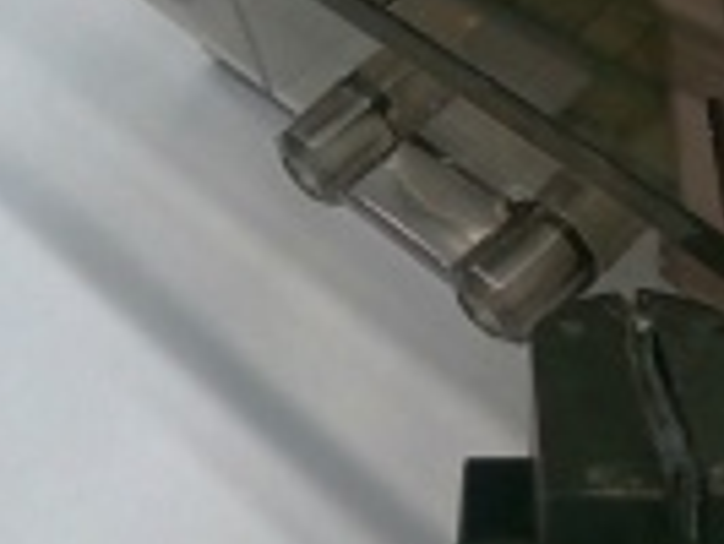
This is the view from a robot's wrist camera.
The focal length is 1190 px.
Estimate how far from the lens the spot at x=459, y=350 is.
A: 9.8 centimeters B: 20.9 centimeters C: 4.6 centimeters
B
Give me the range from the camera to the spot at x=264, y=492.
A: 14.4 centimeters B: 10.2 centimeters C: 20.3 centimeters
C
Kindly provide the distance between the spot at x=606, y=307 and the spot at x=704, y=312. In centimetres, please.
0.9 centimeters
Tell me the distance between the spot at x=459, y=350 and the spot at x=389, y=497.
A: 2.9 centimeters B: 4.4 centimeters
A
